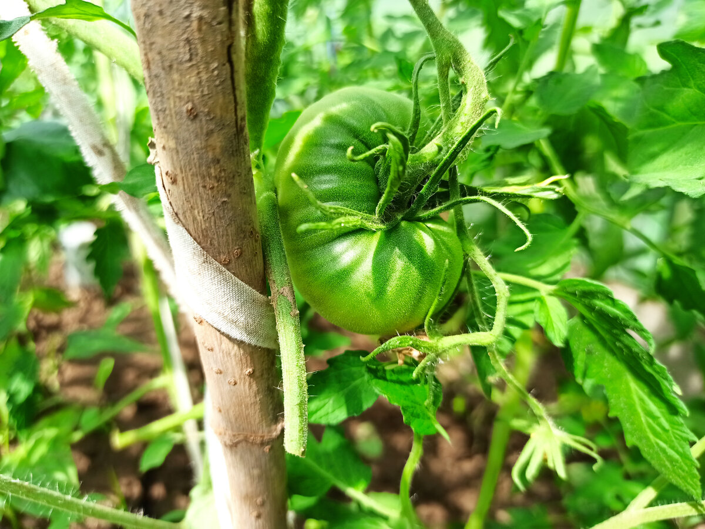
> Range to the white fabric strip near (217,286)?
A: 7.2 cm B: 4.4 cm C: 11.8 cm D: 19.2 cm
D
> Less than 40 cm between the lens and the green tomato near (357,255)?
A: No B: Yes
B
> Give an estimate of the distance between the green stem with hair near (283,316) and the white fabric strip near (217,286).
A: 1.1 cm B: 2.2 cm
B
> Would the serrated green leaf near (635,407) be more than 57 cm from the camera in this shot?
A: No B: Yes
A
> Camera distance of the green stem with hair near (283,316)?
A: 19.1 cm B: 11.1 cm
A
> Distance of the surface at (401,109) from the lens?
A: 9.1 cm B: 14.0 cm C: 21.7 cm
C
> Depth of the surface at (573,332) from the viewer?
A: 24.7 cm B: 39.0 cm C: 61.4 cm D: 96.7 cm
A
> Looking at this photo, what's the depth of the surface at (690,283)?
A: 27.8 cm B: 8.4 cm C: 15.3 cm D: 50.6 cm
A
